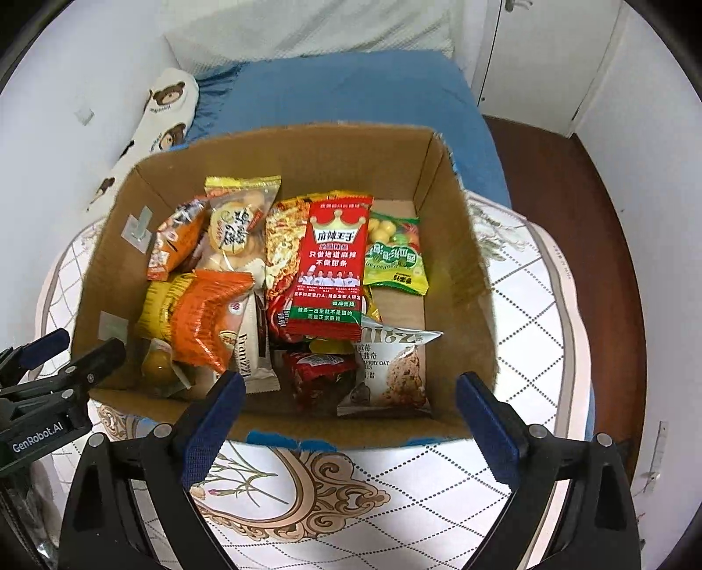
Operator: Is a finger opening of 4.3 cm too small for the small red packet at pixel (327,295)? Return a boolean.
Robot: true
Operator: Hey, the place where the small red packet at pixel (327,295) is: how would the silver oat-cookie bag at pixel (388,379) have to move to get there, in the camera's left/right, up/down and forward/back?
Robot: 5.5 cm left, 7.6 cm up, 1.1 cm forward
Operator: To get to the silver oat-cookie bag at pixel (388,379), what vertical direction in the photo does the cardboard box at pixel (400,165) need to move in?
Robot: down
